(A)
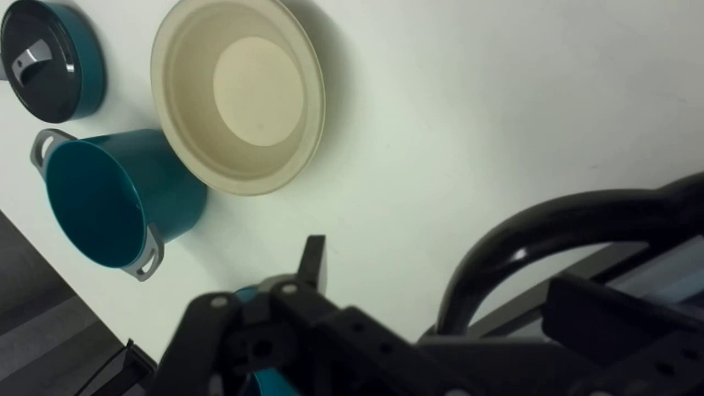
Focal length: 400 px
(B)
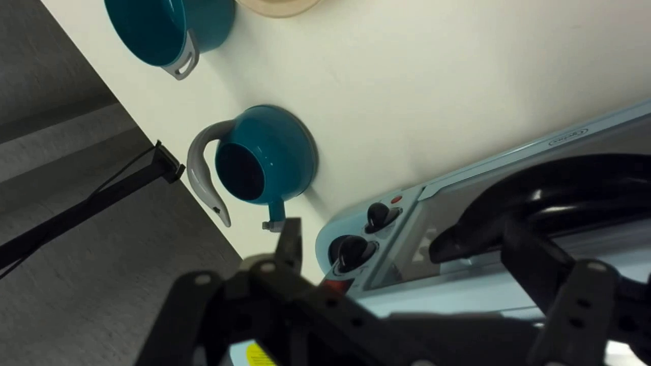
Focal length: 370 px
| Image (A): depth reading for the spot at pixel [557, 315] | 146 mm. |
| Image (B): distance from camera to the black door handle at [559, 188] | 169 mm. |
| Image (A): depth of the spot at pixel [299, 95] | 320 mm. |
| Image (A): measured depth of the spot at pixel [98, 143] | 320 mm. |
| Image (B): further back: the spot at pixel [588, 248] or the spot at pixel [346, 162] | The spot at pixel [346, 162]. |
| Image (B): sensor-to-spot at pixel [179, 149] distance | 576 mm. |
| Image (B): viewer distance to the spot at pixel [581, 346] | 75 mm. |
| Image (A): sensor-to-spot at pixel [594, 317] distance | 127 mm. |
